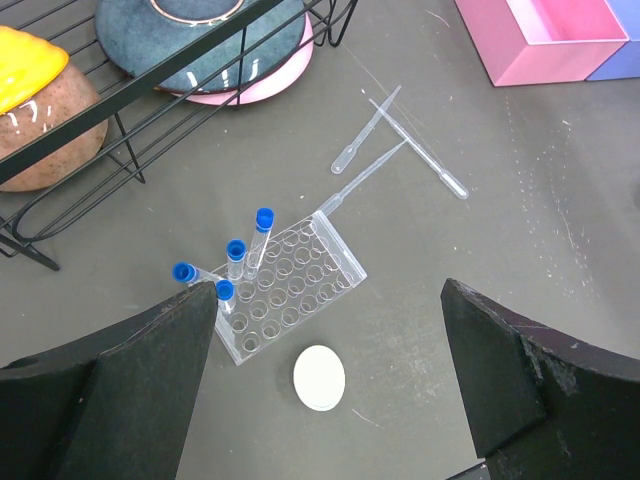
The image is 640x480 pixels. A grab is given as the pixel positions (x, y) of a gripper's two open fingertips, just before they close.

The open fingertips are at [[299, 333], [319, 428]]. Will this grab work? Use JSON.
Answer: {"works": true}

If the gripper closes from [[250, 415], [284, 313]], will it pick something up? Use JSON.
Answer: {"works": false, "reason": "misses"}

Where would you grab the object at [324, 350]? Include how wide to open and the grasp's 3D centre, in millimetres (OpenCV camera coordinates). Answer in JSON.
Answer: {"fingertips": [[316, 333], [320, 423]], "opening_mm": 73, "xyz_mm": [-6, 117, 335]}

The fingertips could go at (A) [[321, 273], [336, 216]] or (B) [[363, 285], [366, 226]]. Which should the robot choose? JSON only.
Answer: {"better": "A", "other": "slips"}

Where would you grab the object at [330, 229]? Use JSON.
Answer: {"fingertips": [[306, 215], [364, 289]]}

